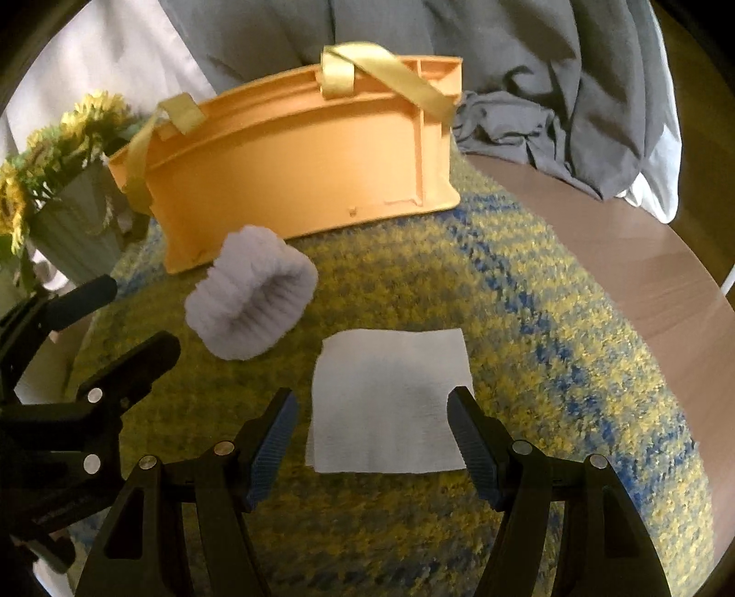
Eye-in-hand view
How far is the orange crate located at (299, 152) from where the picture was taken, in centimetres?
17.7cm
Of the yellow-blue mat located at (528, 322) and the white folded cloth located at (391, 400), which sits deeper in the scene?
The yellow-blue mat
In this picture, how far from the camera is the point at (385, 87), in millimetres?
142mm
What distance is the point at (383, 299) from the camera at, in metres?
0.181m
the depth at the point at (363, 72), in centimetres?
12.8cm
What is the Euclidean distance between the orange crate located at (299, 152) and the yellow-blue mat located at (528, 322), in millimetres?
196mm
